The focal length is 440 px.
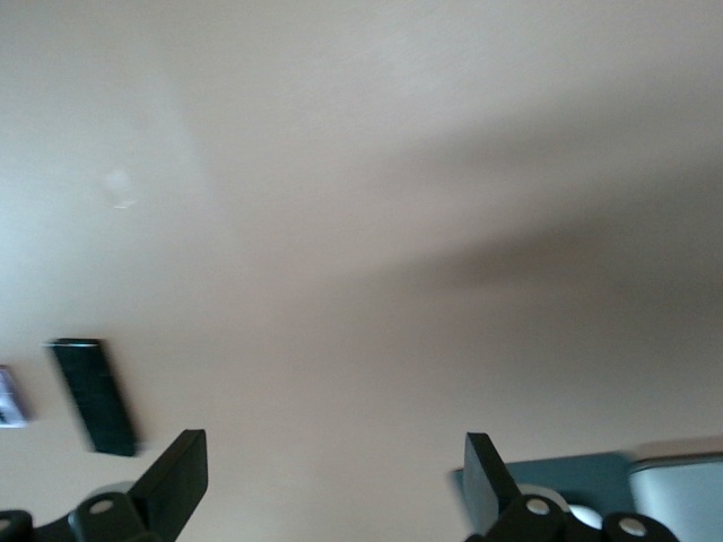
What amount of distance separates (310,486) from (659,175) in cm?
44.3

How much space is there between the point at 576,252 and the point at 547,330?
0.068 m

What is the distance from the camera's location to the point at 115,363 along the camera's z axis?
49.2 cm

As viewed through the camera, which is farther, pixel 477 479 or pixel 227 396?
pixel 227 396

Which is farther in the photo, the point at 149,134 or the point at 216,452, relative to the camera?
the point at 216,452

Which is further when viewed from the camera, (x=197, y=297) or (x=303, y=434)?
(x=303, y=434)

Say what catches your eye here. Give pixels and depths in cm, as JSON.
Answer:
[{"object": "slab", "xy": [94, 395], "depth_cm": 50.6}]

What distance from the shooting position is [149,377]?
0.488 meters

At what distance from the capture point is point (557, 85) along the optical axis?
0.921 feet

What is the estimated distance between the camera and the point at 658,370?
337 millimetres

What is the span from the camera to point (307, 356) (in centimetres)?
41.8

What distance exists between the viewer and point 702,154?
10.85 inches

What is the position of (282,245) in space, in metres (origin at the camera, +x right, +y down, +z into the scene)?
(-0.071, -0.026, 0.378)

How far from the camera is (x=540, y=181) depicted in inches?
12.04

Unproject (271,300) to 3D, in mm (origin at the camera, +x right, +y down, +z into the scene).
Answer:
(-86, 23, 404)

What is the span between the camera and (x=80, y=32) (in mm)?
348

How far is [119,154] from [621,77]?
39.5cm

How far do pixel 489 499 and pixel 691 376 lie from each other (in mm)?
304
